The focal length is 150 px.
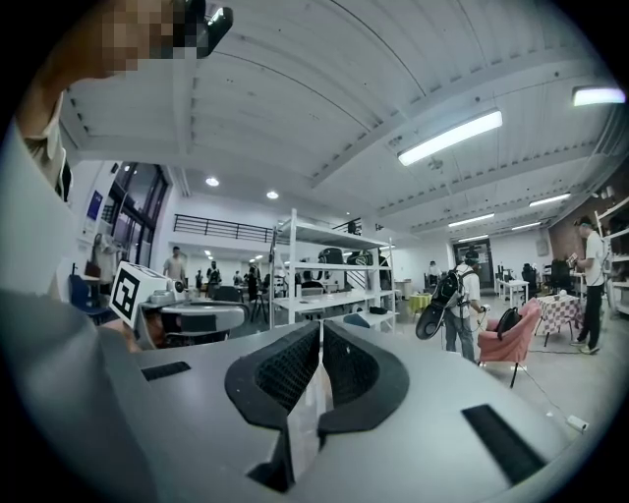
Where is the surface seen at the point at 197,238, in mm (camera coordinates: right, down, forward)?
(-5871, -549, 5856)

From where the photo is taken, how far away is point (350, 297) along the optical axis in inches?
74.16

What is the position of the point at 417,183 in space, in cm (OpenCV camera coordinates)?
(179.3, -123.2, 231.5)

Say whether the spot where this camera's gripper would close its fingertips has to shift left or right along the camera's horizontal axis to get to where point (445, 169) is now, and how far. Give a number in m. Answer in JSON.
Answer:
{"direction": "right", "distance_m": 2.079}

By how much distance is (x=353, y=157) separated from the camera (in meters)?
1.633

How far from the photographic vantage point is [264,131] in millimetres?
1412

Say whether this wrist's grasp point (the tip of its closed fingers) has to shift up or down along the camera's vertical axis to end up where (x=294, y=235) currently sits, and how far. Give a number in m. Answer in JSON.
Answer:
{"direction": "up", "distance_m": 0.200}

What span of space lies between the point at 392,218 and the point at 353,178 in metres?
2.214

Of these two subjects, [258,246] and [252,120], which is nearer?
[252,120]

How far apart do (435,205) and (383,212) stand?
1.380m

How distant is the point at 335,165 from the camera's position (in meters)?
1.893

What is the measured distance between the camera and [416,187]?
2.444 meters

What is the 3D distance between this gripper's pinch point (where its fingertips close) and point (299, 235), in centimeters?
187.2

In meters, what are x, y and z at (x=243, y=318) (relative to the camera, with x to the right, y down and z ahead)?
(-0.093, 0.084, 0.158)

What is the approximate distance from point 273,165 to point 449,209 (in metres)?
4.308

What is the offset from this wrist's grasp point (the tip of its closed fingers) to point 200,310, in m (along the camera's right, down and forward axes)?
(-0.130, 0.017, 0.029)

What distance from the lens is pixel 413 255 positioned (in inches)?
214.28

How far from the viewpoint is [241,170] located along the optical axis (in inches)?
75.10

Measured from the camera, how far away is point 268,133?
1.449 metres

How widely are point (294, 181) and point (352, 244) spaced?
55.61 inches

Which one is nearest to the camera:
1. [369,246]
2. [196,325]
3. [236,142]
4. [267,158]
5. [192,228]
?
[196,325]

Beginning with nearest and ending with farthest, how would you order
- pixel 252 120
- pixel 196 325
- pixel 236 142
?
pixel 196 325 < pixel 252 120 < pixel 236 142

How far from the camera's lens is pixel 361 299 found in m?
1.888

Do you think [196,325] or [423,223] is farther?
[423,223]

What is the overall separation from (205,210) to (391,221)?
7.987 metres

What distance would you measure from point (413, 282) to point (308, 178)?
560.4 cm

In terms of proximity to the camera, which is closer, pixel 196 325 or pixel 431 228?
pixel 196 325
